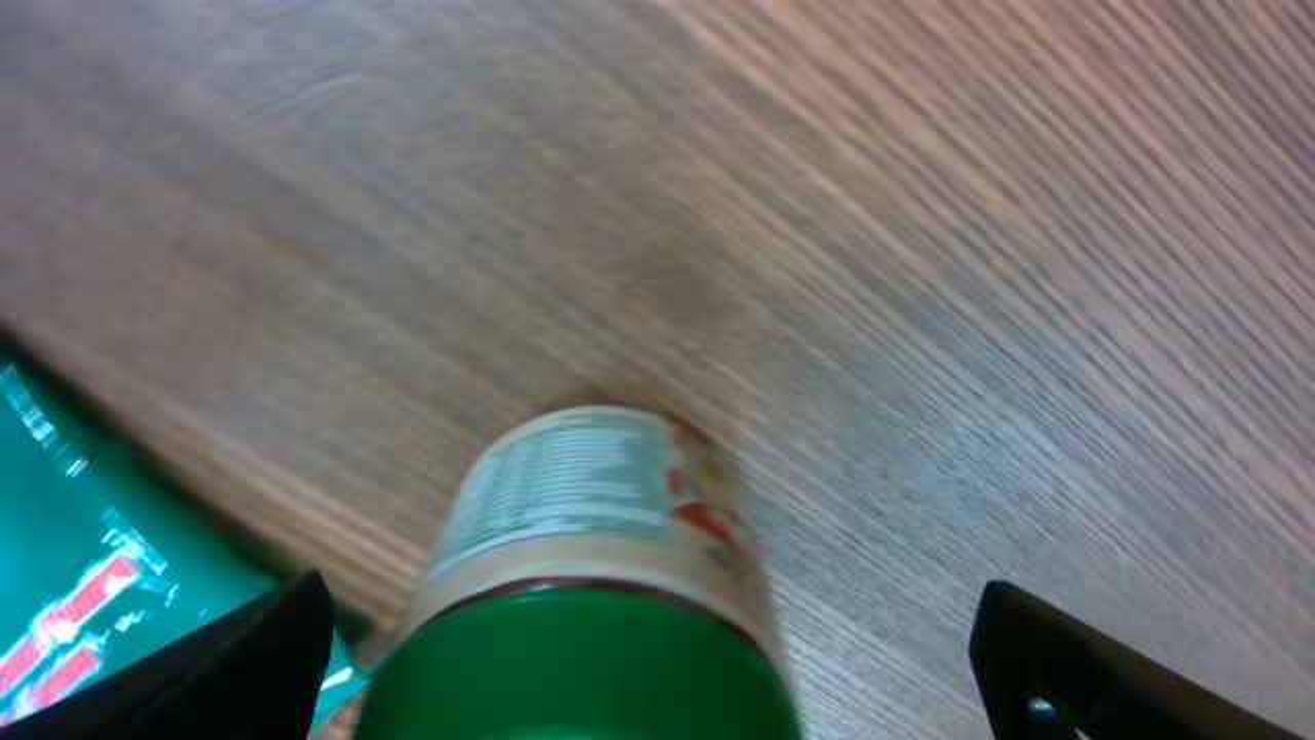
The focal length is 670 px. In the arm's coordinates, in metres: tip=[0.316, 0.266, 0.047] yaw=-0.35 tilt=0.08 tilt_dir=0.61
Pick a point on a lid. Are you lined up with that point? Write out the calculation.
Lid: pixel (582, 664)
Spot straight below the gripper: (650, 612)
Gap right in the image: about -0.009 m
Gap up in the image: about 0.005 m (measured in the arm's xy plane; from this camera angle, the point appears below the landing spot)
Image right, in the arm's axes = (cos(yaw), sin(yaw)) = (cos(-0.35), sin(-0.35)) = (0.939, -0.343)
Image up, in the arm's axes = (-sin(yaw), cos(yaw)) = (0.343, 0.939)
Move = gap right * image right + gap up * image up = -0.009 * (0.939, -0.343) + 0.005 * (0.343, 0.939) = (-0.007, 0.008) m
New position = tip + move = (0.316, 0.266) + (-0.007, 0.008) = (0.309, 0.274) m
Length of the move = sqrt((-0.007)^2 + 0.008^2) = 0.011 m
Lined up (within 0.02 m)? 0.011 < 0.02, so yes
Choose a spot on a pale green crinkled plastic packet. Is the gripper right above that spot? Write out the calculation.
Pale green crinkled plastic packet: pixel (120, 574)
Spot straight below the gripper: (650, 612)
Gap right in the image: about -0.115 m
Gap up in the image: about -0.028 m (measured in the arm's xy plane; from this camera angle, the point appears above the landing spot)
Image right, in the arm's axes = (cos(yaw), sin(yaw)) = (cos(-0.35), sin(-0.35)) = (0.939, -0.343)
Image up, in the arm's axes = (-sin(yaw), cos(yaw)) = (0.343, 0.939)
Move = gap right * image right + gap up * image up = -0.115 * (0.939, -0.343) + (-0.028) * (0.343, 0.939) = (-0.118, 0.013) m
New position = tip + move = (0.316, 0.266) + (-0.118, 0.013) = (0.198, 0.279) m
Length of the move = sqrt((-0.118)^2 + 0.013^2) = 0.119 m
Lined up (within 0.02 m)? 0.119 >= 0.02, so no
